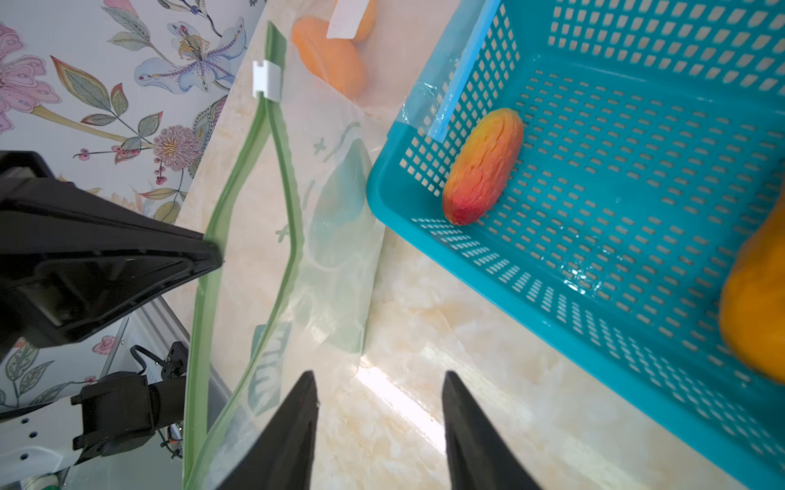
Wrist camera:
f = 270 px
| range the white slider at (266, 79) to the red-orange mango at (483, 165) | 19.1 centimetres |
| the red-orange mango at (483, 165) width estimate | 5.1 centimetres |
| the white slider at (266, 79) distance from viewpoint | 13.3 centimetres |
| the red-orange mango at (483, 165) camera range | 25.3 centimetres |
